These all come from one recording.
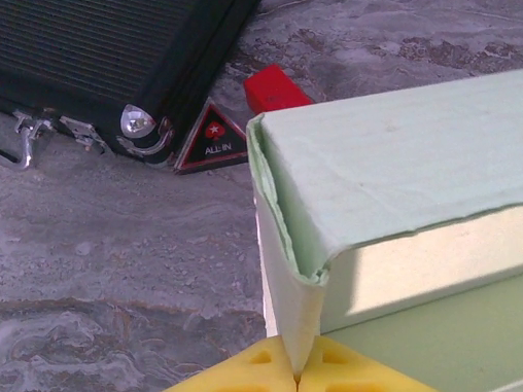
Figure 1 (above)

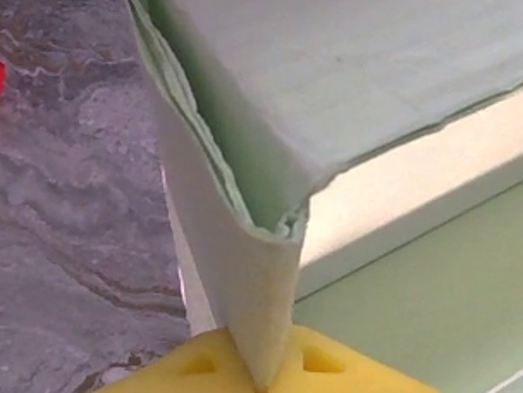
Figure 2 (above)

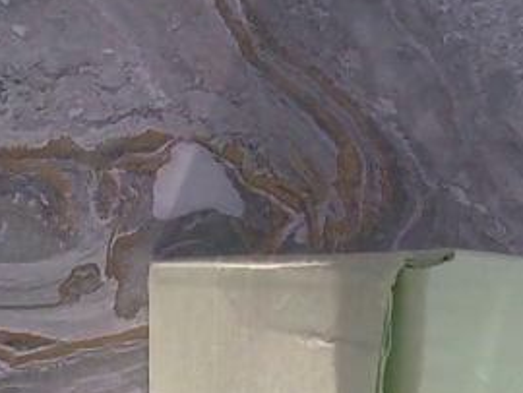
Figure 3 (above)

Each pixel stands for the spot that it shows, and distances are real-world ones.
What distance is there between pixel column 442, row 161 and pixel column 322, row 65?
0.044 m

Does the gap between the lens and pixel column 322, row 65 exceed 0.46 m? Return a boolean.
False

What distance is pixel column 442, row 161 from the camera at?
0.212 m

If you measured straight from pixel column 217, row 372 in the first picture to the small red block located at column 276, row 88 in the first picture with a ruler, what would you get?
0.253 m

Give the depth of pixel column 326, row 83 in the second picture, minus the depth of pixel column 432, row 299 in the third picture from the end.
-0.090 m

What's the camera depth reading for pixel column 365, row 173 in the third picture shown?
0.202 m

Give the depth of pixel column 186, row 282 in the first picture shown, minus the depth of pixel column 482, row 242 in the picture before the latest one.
0.110 m

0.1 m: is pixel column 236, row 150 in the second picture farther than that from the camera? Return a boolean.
False

